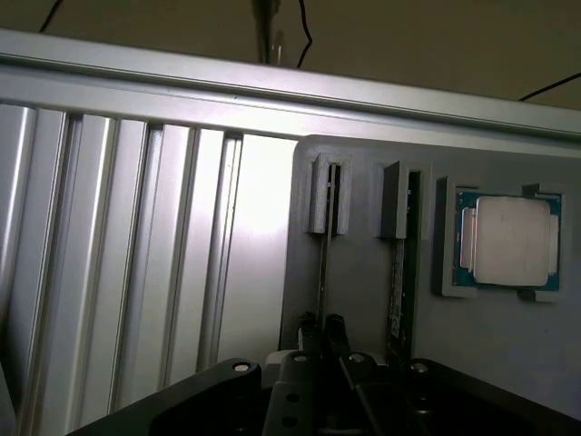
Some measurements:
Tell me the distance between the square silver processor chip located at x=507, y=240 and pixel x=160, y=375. 180mm
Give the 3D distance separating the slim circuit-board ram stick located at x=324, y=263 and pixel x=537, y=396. 128mm
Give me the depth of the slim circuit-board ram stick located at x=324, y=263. 171mm
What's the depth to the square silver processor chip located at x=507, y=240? 168mm
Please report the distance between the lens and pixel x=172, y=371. 175mm
